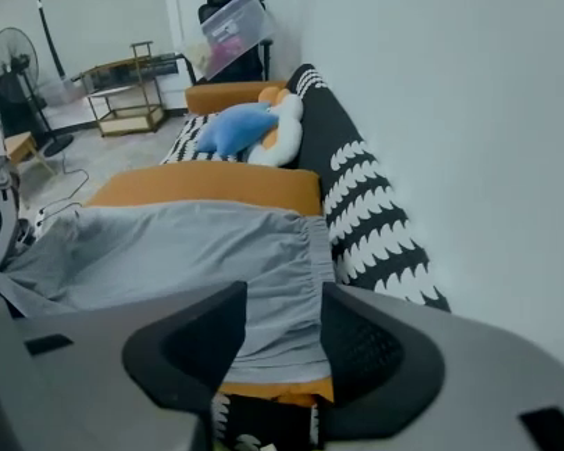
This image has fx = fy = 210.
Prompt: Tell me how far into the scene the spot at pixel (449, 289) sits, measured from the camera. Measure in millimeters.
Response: approximately 202mm

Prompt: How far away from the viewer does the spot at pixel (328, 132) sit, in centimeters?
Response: approximately 47cm

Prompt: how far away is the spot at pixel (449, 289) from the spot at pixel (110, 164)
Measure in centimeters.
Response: approximately 223cm

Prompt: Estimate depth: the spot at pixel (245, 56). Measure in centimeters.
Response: approximately 130cm

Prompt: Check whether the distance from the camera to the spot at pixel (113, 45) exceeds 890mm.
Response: yes

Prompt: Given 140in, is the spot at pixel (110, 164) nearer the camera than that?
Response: yes

